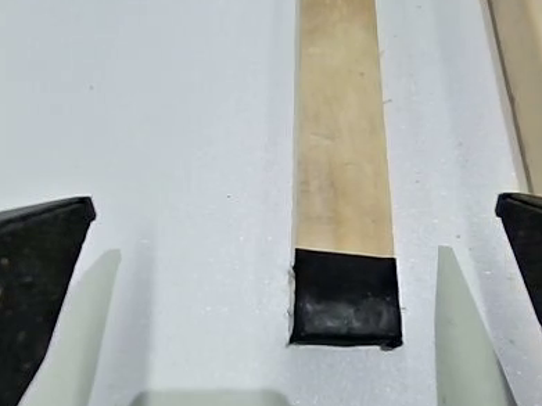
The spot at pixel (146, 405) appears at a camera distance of 11.2cm.
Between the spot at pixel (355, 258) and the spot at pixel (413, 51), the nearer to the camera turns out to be the spot at pixel (355, 258).
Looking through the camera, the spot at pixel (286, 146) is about 13.6cm away.
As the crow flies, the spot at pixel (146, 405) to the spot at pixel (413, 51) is 13.7cm.
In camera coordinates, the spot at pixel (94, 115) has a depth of 14.6cm.
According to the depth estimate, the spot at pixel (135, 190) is 13.5cm from the camera.
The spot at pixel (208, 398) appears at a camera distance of 11.0cm.
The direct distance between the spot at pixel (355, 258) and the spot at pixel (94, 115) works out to 9.9cm.
